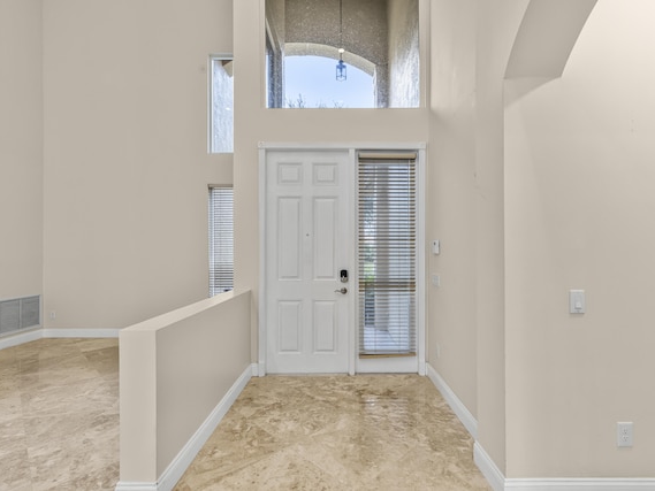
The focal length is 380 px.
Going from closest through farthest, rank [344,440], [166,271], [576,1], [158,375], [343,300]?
[576,1] → [158,375] → [344,440] → [343,300] → [166,271]

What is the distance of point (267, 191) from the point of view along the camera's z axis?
152 inches

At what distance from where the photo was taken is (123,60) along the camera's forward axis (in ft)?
16.8

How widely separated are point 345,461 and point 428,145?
287cm

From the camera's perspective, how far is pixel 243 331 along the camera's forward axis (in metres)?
3.58

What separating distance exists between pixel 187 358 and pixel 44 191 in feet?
14.4

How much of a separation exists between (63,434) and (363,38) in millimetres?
4269

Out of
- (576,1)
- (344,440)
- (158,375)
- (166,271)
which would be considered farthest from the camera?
(166,271)

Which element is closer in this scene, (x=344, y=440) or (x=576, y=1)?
(x=576, y=1)

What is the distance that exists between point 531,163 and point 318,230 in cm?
231

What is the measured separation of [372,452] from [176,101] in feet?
15.6

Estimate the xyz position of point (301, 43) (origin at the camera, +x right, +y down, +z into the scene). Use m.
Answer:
(-0.27, -2.10, 3.95)

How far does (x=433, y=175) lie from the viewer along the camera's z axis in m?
3.61

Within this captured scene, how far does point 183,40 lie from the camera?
5.05 m

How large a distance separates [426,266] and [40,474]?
3208mm

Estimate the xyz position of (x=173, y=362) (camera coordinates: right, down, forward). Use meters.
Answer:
(-0.84, 0.64, 2.11)

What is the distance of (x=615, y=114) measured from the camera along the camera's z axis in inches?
72.4

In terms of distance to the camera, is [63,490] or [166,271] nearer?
[63,490]

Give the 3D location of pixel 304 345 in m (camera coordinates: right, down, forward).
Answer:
(-0.23, 1.01, 3.86)

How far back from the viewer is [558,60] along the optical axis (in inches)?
70.5

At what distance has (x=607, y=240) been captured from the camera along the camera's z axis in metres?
1.84

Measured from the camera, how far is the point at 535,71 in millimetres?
1842

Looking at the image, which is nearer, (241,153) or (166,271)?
(241,153)
